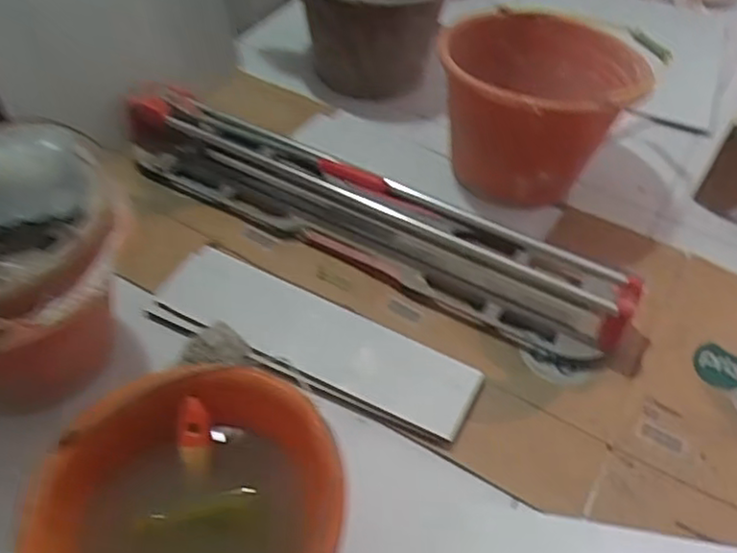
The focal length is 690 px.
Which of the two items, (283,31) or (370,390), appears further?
(283,31)

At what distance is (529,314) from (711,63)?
86.6 centimetres

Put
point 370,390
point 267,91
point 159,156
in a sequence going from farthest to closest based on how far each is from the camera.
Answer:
point 267,91, point 159,156, point 370,390

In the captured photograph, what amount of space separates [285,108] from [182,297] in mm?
470

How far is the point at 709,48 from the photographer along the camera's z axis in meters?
1.40

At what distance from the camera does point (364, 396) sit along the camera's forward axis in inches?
31.26

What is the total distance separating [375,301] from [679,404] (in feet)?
1.28

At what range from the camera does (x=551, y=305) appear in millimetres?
885

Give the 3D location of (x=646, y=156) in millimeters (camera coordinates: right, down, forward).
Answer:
(460, -198, 1141)

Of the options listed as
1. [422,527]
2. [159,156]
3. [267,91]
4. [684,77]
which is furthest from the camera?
[684,77]

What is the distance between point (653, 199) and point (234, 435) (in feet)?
2.50

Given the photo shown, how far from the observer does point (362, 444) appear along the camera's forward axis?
77.4 cm

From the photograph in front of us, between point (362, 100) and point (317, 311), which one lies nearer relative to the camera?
point (317, 311)

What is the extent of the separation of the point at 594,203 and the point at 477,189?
7.12 inches

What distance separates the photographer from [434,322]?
88.0 centimetres

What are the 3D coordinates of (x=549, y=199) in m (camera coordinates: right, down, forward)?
(0.271, -0.116, 1.031)

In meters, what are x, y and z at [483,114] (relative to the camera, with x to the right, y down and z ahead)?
(0.144, -0.203, 0.864)

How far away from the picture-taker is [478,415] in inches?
31.12

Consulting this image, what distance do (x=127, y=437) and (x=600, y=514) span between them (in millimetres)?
497

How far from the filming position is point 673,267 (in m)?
0.97

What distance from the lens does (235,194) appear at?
100.3 cm

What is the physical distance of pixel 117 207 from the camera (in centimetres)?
72.5

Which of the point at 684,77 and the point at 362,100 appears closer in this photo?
the point at 362,100
